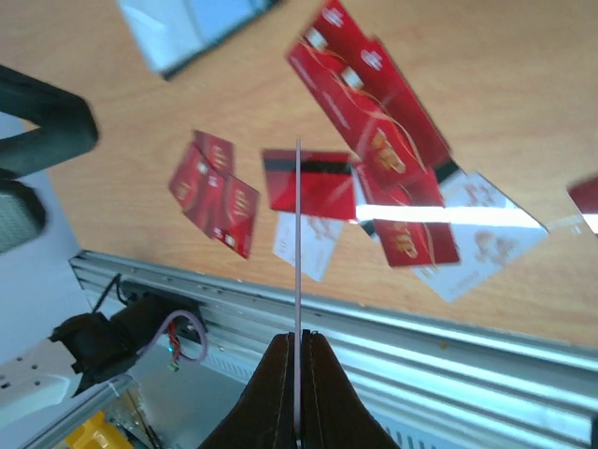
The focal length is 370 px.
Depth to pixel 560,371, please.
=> I'd estimate 0.237 meters.
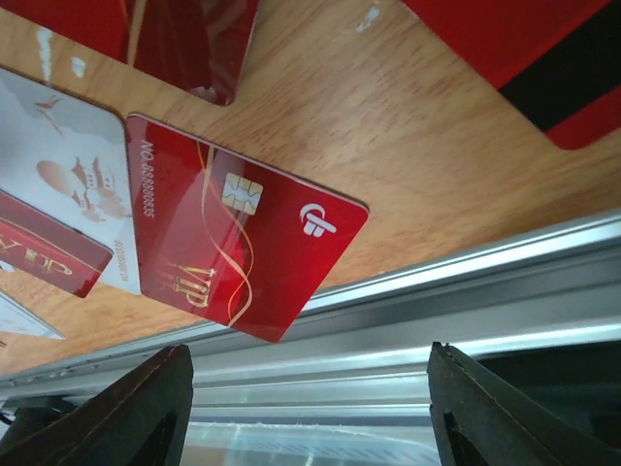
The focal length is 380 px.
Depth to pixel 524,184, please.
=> I'd estimate 0.068 meters.
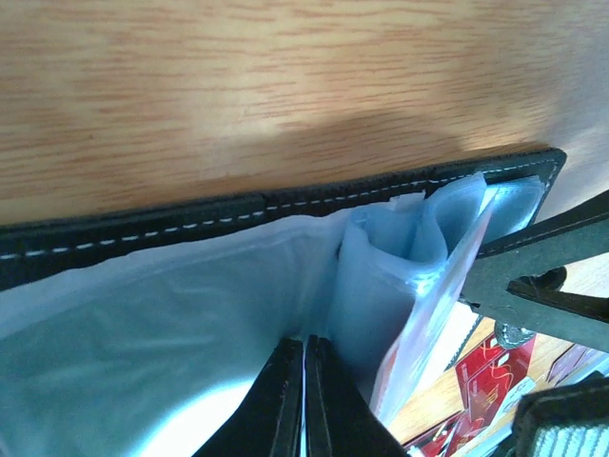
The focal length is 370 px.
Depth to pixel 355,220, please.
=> I'd estimate 0.076 meters.
